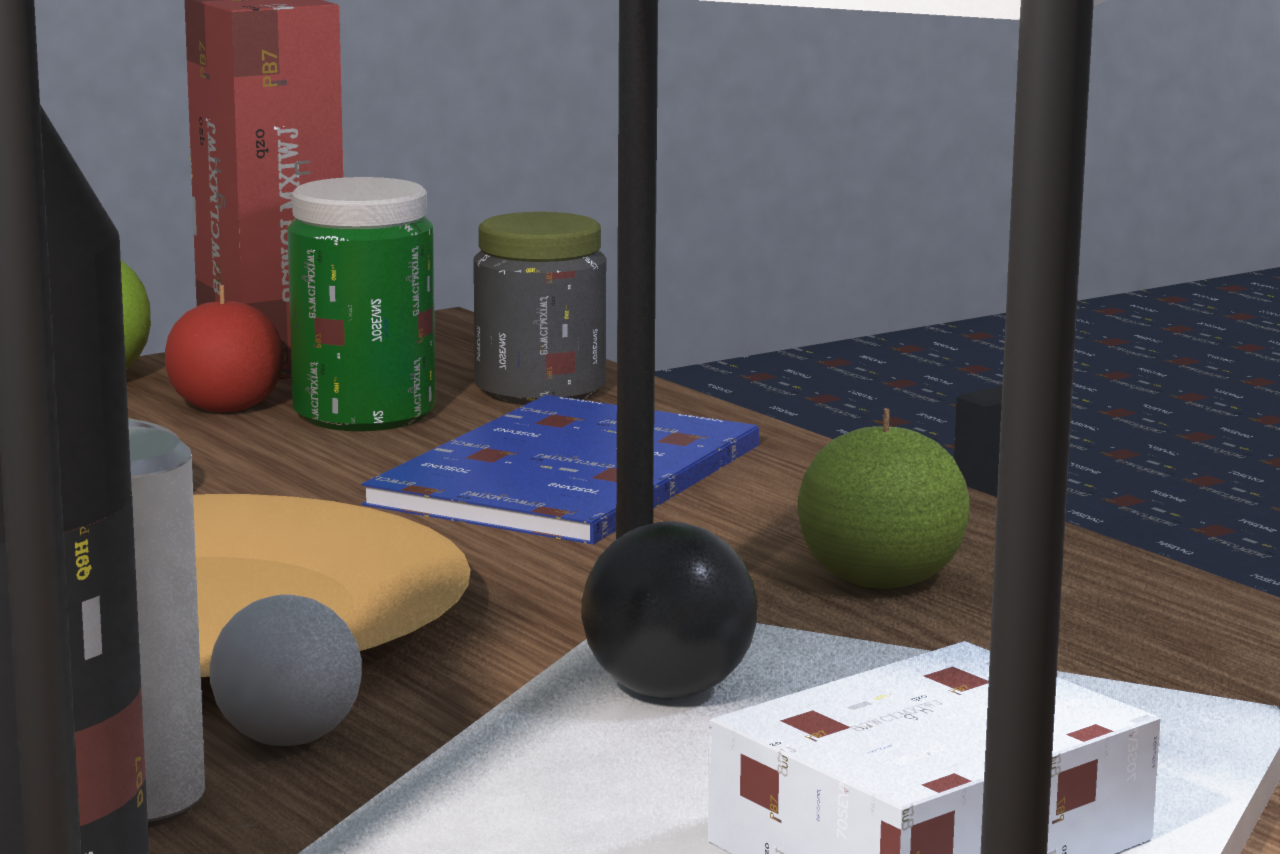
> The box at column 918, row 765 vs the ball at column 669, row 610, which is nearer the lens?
box
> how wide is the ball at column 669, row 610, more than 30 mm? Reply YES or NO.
YES.
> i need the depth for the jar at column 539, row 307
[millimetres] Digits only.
1437
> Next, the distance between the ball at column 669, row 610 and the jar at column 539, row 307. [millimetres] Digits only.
494
